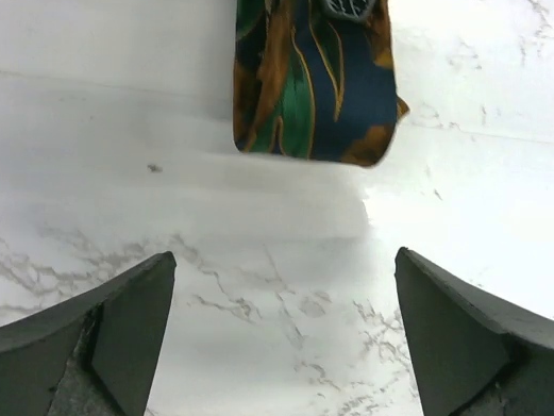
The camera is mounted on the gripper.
depth gap the spot at pixel (x=248, y=10) vs the spot at pixel (x=547, y=412)	0.073m
the spot at pixel (x=356, y=284) camera range	0.176m
depth to the spot at pixel (x=374, y=237)	0.170m
nearest to cam (the spot at pixel (x=354, y=350)|the spot at pixel (x=451, y=120))	the spot at pixel (x=451, y=120)
the spot at pixel (x=120, y=260) distance to camera	0.162m
estimated 3D distance, the spot at pixel (x=547, y=412) to the spot at pixel (x=354, y=350)	0.128m
d(the spot at pixel (x=451, y=120), the spot at pixel (x=356, y=284))	0.076m
true distance the spot at pixel (x=374, y=237) to the spot at pixel (x=120, y=260)	0.101m
